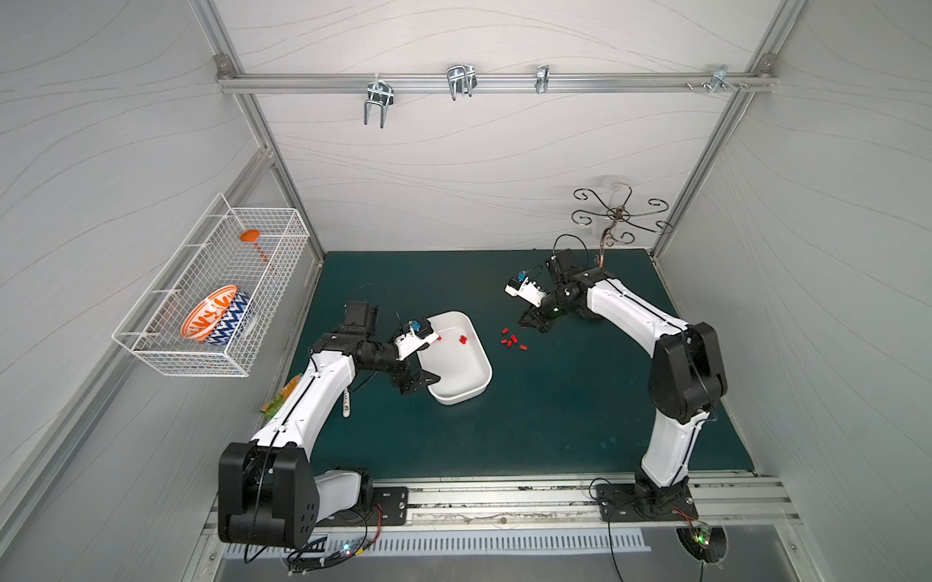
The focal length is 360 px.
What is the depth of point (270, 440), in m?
0.427
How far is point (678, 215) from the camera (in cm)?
112.2
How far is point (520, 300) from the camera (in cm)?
83.6
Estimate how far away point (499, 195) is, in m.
1.125
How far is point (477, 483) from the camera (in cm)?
78.2
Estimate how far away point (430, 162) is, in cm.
101.3
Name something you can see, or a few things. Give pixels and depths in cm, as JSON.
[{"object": "orange ball on stick", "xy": [250, 236], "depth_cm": 79.9}, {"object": "blue white patterned bowl", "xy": [233, 323], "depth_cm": 59.6}, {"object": "aluminium cross rail", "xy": [228, 82], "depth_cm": 77.9}, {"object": "copper wire jewelry stand", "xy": [619, 218], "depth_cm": 88.0}, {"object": "orange white patterned bowl", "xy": [216, 320], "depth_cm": 58.2}, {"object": "white wire basket", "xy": [210, 311], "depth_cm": 66.3}]
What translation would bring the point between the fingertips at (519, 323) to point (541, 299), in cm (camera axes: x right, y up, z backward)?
4.3, 6.4, 8.0
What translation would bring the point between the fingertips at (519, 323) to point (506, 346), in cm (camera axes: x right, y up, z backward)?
-2.7, -7.6, -9.3
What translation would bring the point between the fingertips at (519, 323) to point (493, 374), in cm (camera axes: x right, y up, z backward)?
-6.8, -12.4, 3.0
